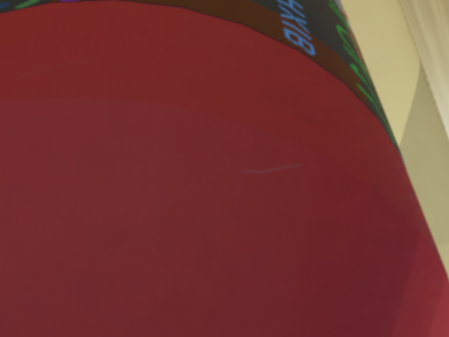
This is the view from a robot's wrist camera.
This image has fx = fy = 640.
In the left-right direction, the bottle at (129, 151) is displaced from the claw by 8 mm right.
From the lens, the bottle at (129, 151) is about 37 mm away.
